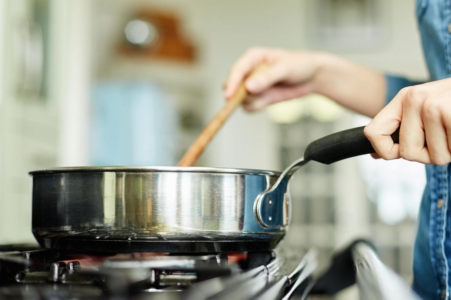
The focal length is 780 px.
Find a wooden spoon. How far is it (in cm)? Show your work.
Location: (216, 124)
Opposite edges: (183, 165), (264, 64)
Apparent size = √((264 - 183)² + (165 - 64)²) = 129 px
Real size ≈ 15.5 cm
Distance = focal length · real size / apparent size = 780 · 15.5 / 129 = 93.7 cm
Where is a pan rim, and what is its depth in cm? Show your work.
Location: (155, 170)
Opposite edges: (29, 172), (279, 172)
Apparent size = 279 - 29 = 250 px
Real size ≈ 21.9 cm
Distance = focal length · real size / apparent size = 780 · 21.9 / 250 = 68.3 cm
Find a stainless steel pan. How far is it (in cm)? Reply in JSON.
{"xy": [188, 199], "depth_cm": 67.8}
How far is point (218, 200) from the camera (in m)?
0.688
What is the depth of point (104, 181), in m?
0.688
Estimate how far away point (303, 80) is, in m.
0.997
